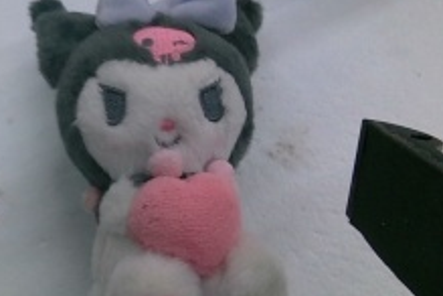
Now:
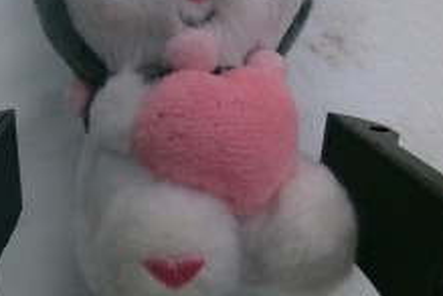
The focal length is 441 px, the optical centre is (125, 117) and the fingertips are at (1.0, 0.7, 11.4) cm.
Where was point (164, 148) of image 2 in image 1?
[146, 228]
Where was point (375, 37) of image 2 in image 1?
[318, 144]
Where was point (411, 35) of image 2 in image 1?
[345, 141]
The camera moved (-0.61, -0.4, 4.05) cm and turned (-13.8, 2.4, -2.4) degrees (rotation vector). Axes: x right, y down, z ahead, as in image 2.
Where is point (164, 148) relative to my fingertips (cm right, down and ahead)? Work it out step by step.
Same point in image 1: (146, 228)
Lens distortion: small
With the camera's turn undone = (146, 228) rotated by (13.8, -2.4, 2.4) degrees = (125, 120)
Parallax in x = 125 - 164 = -39 px
Pixels from centre = 125 - 125 = 0 px
Depth = (focal length · move right - pixels from centre · move ahead) / parallax = (441 · (-0.61) - 0 · 4.05) / (-39) = (-269.01 - 0) / (-39) = -269.01 / (-39) = 6.9 cm
Right of the camera = (x - centre x) · depth / focal length = (164 - 125) · 6.9 / 441 = 0.6 cm
Down from the camera = (y - centre y) · depth / focal length = (148 - 117) · 6.9 / 441 = 0.5 cm
Offset = (right, down, depth) - fingertips = (0.6, 0.5, 6.9) - (1.0, 0.7, 11.4) = (-0.4, -0.2, -4.5) cm
Would closing now pinch that exact spot? maybe
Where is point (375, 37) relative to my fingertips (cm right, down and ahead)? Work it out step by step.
Same point in image 1: (318, 144)
Lens distortion: small
With the camera's turn undone = (318, 144) rotated by (13.8, -2.4, 2.4) degrees = (299, 45)
Parallax in x = 299 - 375 = -76 px
Pixels from centre = 299 - 125 = 174 px
Depth = (focal length · move right - pixels from centre · move ahead) / parallax = (441 · (-0.61) - 174 · 4.05) / (-76) = (-269.01 - 704.7) / (-76) = -973.71 / (-76) = 12.8 cm
Right of the camera = (x - centre x) · depth / focal length = (375 - 125) · 12.8 / 441 = 7.3 cm
Down from the camera = (y - centre y) · depth / focal length = (37 - 117) · 12.8 / 441 = -2.3 cm
Offset = (right, down, depth) - fingertips = (7.3, -2.3, 12.8) - (1.0, 0.7, 11.4) = (6.3, -3.0, 1.4) cm
Would closing now pinch that exact spot? no
